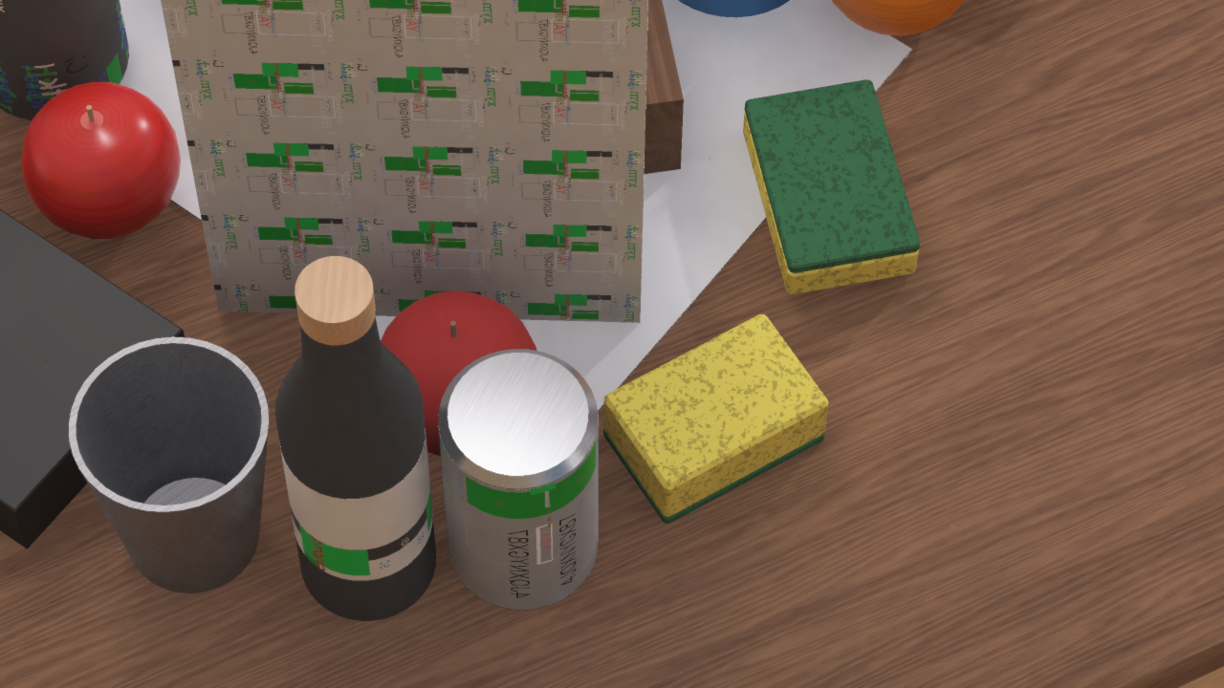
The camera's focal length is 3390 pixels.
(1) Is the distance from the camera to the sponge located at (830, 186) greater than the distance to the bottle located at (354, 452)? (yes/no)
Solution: yes
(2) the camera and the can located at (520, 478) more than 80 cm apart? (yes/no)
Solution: yes
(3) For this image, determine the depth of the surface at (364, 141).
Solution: around 143 cm
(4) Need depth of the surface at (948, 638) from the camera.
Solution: around 148 cm
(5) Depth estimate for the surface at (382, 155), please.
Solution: around 144 cm
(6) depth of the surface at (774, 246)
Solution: around 157 cm
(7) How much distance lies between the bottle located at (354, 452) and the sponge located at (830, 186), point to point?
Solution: around 31 cm
